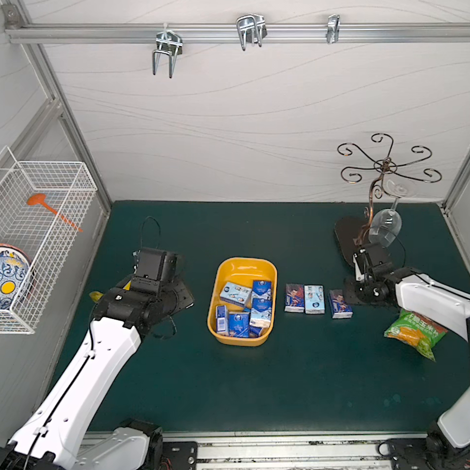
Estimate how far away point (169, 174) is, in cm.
117.0
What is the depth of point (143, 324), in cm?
53.6
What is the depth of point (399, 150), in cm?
91.4
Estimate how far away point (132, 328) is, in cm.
51.0
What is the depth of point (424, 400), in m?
0.83
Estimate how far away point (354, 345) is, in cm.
93.6
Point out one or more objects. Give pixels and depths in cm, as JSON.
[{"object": "clear wine glass", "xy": [385, 228], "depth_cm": 90.7}, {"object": "black metal glass stand", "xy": [352, 235], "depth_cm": 111.5}, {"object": "blue Tempo tissue pack", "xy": [238, 323], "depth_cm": 90.0}]
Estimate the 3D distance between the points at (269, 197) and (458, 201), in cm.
65.1
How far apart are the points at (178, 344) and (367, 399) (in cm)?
47.6
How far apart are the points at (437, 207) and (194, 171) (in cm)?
84.2
